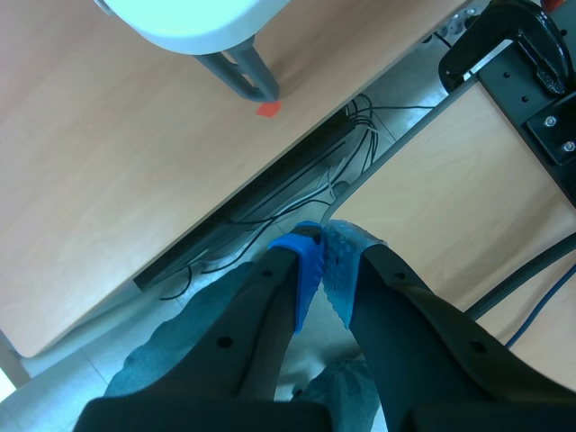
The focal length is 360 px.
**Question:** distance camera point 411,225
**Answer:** 38.7 centimetres

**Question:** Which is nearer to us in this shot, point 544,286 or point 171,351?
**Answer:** Point 544,286

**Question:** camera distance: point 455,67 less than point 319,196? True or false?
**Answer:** True

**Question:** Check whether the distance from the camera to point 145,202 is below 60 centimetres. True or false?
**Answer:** True

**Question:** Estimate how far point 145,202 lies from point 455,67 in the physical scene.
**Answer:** 44.4 centimetres

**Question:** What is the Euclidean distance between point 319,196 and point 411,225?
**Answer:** 78.2 centimetres

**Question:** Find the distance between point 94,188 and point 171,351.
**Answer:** 45.1 centimetres

